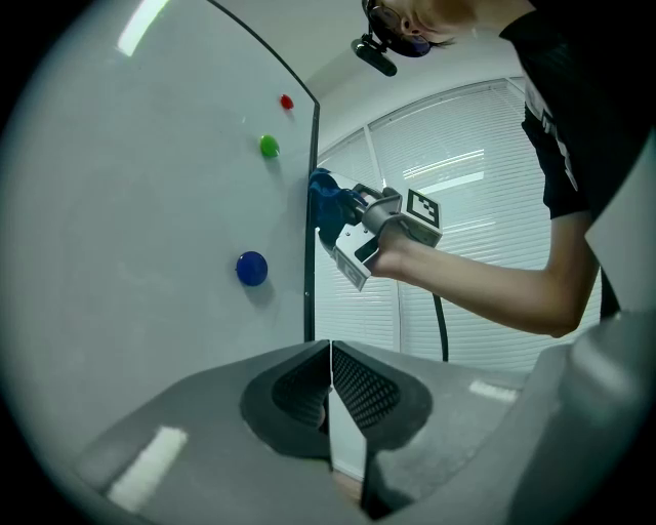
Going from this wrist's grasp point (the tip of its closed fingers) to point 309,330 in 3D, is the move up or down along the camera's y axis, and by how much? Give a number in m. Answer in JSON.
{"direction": "down", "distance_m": 0.030}

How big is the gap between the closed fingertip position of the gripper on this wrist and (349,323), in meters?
0.705

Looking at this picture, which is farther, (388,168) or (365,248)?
(388,168)

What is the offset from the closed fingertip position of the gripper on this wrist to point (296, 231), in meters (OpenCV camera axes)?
(-0.049, -0.093, 0.082)

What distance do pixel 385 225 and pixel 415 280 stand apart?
7.8 centimetres

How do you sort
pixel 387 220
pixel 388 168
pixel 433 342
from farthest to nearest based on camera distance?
1. pixel 388 168
2. pixel 433 342
3. pixel 387 220

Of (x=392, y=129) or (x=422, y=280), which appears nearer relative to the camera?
(x=422, y=280)

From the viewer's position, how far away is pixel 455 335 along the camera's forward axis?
46.5 centimetres

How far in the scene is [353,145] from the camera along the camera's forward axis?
95.6cm

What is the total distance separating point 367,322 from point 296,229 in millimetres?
643

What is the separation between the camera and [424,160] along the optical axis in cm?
64.1

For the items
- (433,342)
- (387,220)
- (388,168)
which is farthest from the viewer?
(388,168)

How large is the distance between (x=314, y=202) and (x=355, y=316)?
658 mm

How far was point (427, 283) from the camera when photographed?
16.8 centimetres

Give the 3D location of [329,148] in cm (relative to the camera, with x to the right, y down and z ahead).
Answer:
(0.4, -93.8, 109.7)

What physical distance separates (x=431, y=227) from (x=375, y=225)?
0.072 m

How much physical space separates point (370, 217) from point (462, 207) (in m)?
0.654

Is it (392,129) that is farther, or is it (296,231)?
(392,129)

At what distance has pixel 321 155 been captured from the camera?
1.146 metres

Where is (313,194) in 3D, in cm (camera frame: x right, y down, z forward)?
(-2.2, -9.7, 20.7)

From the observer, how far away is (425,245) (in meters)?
0.177

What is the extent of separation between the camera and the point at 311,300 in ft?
0.635

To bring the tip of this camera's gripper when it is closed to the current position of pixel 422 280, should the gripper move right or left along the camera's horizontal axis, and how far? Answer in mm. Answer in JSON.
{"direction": "right", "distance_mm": 106}

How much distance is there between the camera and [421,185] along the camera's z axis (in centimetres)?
64.0

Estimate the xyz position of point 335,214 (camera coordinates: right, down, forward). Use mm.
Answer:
(9, -66, 206)

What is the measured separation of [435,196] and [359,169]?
1.650 feet

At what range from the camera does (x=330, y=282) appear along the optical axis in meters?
0.873
